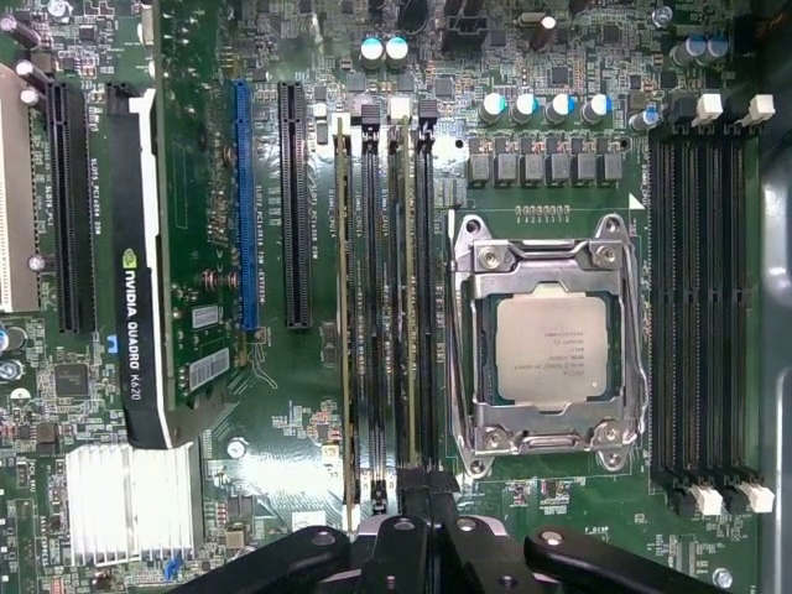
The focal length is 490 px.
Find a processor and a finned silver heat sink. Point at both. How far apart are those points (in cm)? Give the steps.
Processor: pixel (550, 347), depth ≈ 18.7 cm
Finned silver heat sink: pixel (130, 501), depth ≈ 17.7 cm
Difference in the image plane ≈ 16.5 cm
Depth difference = 18.7 - 17.7 = 1.0 cm
Straight-line distance = √(difference in the image plane² + depth difference²) = √(16.5² + 1.0²) = 16.5 cm
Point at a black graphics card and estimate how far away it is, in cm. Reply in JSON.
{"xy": [137, 249], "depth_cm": 11.7}
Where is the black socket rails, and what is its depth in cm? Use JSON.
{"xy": [370, 309], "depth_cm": 18.8}
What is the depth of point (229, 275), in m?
0.16
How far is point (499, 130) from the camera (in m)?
0.19
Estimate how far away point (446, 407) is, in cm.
19.1
